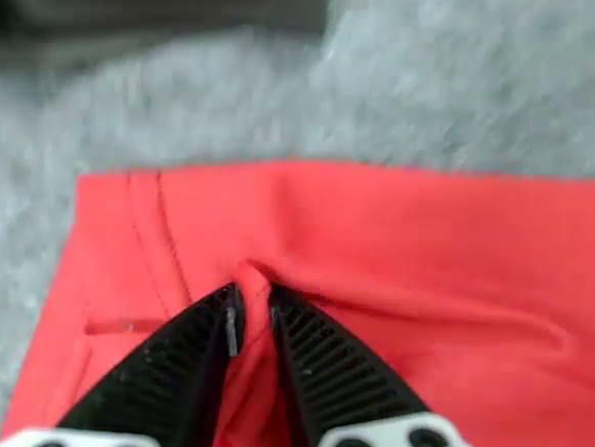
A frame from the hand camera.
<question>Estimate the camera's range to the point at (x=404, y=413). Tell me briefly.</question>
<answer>The distance from the camera to the point at (x=404, y=413) is 3.2 inches.</answer>
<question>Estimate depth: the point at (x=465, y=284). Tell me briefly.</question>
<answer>The z-distance from the camera to the point at (x=465, y=284) is 5.0 inches.</answer>
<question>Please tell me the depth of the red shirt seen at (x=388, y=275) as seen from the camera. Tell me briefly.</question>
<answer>The z-distance from the camera to the red shirt seen at (x=388, y=275) is 4.9 inches.</answer>
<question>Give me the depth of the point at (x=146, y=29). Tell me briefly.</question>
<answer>Seen from the camera, the point at (x=146, y=29) lies at a depth of 4.4 inches.</answer>
